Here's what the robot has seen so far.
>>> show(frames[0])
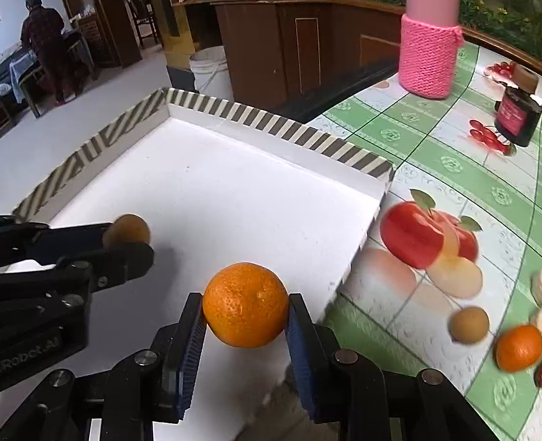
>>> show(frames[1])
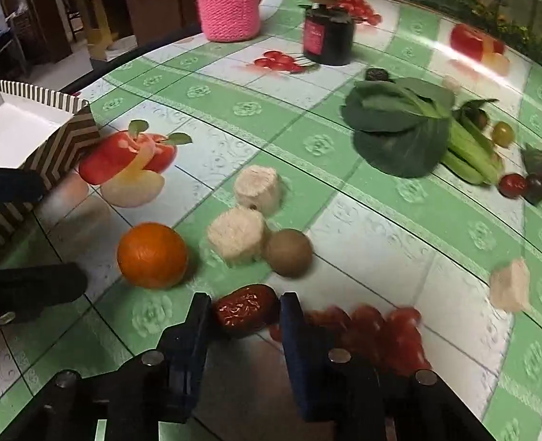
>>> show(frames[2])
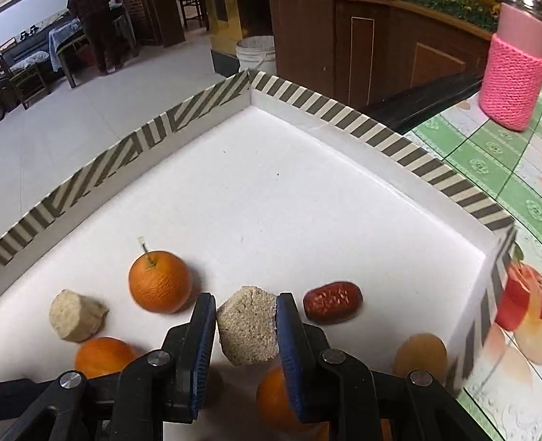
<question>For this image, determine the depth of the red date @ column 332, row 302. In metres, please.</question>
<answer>Approximately 0.130 meters.</answer>
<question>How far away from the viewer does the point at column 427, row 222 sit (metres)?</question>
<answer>Approximately 0.171 meters.</answer>
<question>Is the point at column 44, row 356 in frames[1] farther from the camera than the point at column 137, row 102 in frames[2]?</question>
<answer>Nope.</answer>
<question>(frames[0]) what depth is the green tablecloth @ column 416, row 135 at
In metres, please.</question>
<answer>Approximately 0.269 meters.</answer>
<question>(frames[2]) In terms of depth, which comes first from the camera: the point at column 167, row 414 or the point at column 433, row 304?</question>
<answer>The point at column 167, row 414.</answer>
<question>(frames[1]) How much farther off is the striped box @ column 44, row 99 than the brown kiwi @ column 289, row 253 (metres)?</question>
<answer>Approximately 0.070 meters.</answer>
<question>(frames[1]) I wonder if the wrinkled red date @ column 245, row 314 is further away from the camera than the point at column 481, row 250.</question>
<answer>Nope.</answer>
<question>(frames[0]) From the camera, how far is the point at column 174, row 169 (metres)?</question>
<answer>Approximately 0.232 meters.</answer>
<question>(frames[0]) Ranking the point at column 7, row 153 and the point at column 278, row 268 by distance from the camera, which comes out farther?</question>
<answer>The point at column 7, row 153.</answer>
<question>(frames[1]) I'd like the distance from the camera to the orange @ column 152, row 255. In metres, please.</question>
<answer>Approximately 0.114 meters.</answer>
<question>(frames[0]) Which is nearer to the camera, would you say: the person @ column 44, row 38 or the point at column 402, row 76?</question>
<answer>The point at column 402, row 76.</answer>
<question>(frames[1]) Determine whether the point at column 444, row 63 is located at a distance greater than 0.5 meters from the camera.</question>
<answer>Nope.</answer>
